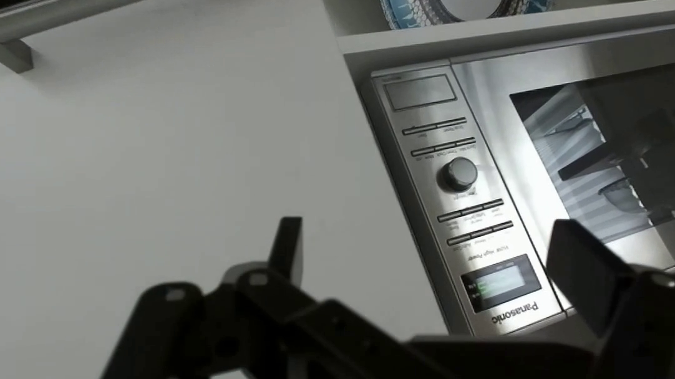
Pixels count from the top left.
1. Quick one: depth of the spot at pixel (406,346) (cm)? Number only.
8
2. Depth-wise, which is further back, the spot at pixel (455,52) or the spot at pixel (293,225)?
spot at pixel (455,52)
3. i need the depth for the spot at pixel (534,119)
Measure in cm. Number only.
46
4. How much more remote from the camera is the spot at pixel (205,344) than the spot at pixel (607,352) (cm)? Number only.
3
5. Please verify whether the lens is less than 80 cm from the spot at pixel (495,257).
yes
